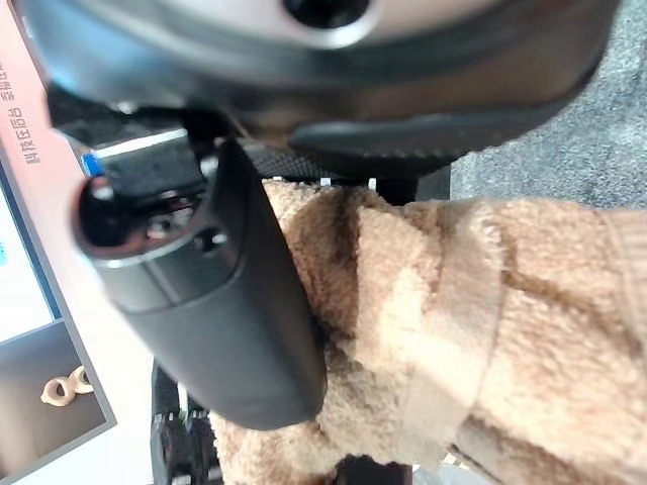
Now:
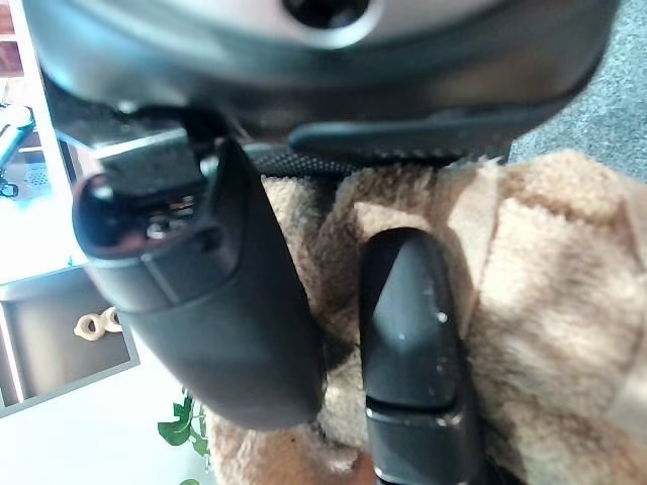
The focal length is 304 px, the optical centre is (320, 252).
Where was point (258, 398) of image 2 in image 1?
moved
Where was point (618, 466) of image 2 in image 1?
out of view
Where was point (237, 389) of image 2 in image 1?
moved
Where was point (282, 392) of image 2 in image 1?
moved
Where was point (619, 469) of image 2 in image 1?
out of view
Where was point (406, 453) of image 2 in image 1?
out of view
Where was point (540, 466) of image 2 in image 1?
out of view
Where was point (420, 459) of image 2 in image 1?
out of view
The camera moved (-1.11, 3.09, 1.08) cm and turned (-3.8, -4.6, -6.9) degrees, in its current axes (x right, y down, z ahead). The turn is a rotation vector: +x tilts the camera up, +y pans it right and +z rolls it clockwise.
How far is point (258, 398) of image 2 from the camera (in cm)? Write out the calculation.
Same point in image 1: it moved, so can't triangulate
Depth ≈ 7.8 cm
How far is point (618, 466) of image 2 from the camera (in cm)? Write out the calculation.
Same point in image 1: out of view, so can't triangulate
Depth ≈ 6.9 cm
